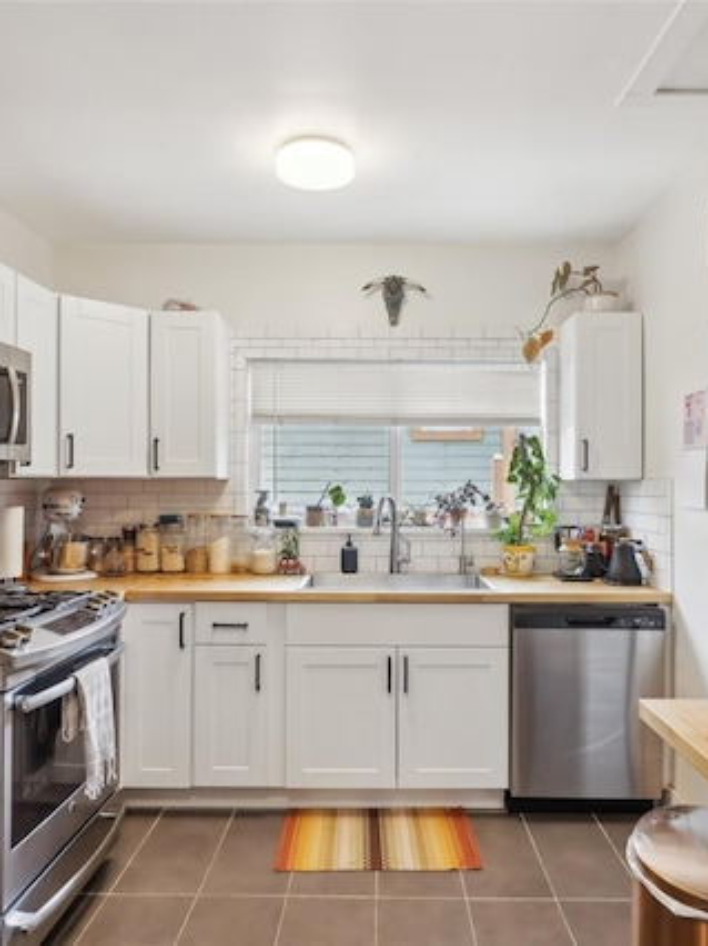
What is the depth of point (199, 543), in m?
3.439
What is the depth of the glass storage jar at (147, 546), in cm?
331.1
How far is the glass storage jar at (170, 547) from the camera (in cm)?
333.4
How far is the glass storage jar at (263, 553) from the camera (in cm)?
336.3
